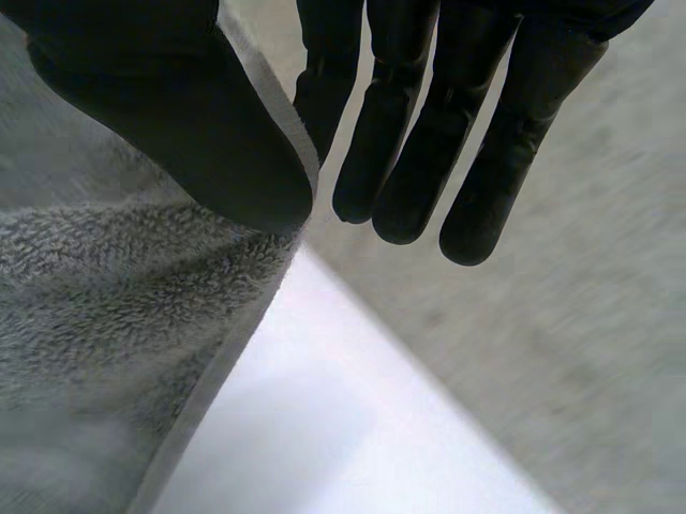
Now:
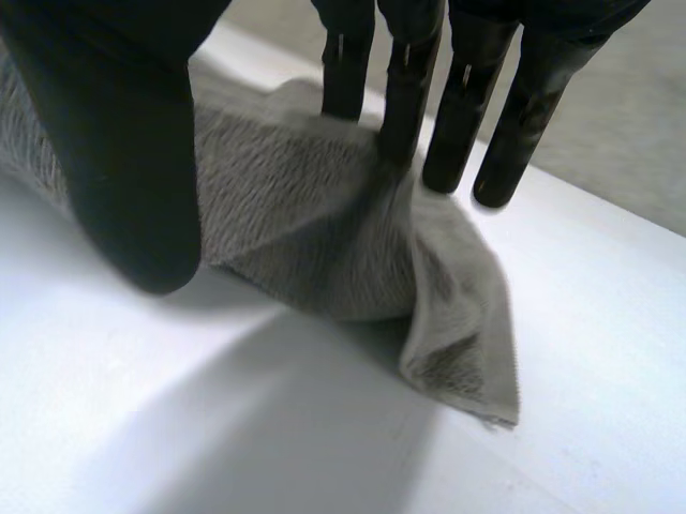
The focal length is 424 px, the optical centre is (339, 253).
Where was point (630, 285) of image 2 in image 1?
out of view
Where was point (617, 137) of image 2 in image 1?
[484, 362]
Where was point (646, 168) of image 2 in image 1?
[502, 399]
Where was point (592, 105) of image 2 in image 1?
[469, 326]
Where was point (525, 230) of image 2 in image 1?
[366, 439]
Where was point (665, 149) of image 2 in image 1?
[519, 388]
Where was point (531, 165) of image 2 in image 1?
[409, 358]
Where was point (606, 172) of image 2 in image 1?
[469, 390]
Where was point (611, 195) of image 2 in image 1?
[469, 412]
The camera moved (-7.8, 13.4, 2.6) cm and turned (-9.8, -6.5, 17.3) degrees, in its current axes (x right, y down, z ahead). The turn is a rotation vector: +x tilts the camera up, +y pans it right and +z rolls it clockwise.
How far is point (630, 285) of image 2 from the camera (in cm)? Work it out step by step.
Match in image 1: out of view, so can't triangulate
Depth by eye ~ 45.6 cm
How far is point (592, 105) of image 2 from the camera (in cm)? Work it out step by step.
Match in image 1: (469, 326)
Lens distortion: small
With the camera's turn undone = (469, 326) rotated by (9.8, 6.5, -17.3) degrees = (528, 205)
Shift in y = 205 - 105 = 100 px
Pixels from centre = 205 - 253 = -48 px
Depth = (focal length * move down - pixels from centre * move ahead) / shift = (424 * 13.4 - (-48) * 2.6) / 100 = (5681.6 - (-124.8)) / 100 = 5806.4 / 100 = 58.1 cm
